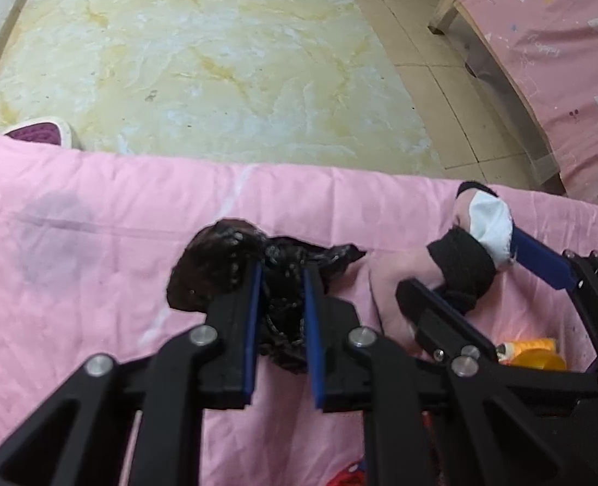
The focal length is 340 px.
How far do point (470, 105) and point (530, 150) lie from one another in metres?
0.340

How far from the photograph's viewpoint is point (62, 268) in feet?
0.446

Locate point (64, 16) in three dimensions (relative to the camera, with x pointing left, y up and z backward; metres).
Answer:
(1.101, 1.015, -1.008)

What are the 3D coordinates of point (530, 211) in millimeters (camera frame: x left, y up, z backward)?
(-164, 16, -196)

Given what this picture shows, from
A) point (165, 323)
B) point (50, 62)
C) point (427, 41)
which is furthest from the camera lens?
point (427, 41)

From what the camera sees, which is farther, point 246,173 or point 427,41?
point 427,41

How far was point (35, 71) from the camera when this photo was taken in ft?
3.017

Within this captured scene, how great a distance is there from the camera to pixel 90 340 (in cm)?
13.1

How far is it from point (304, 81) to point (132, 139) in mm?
644

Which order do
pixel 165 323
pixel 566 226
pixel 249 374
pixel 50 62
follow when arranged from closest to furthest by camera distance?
pixel 249 374
pixel 165 323
pixel 566 226
pixel 50 62

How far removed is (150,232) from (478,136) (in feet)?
4.643

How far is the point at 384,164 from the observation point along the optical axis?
42.81 inches

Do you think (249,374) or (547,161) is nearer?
(249,374)

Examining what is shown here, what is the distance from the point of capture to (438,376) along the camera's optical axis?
0.076m

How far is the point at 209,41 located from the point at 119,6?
1.767 ft

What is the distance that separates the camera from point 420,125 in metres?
1.168

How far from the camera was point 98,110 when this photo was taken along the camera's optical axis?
0.943m

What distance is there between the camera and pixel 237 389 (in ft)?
0.227

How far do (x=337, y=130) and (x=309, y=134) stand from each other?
4.10 inches

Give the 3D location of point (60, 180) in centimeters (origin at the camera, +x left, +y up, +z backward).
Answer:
(12.8, 2.9, -14.6)

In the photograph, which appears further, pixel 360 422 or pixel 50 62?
pixel 50 62

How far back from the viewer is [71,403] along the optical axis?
55mm

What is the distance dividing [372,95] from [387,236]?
3.794 feet
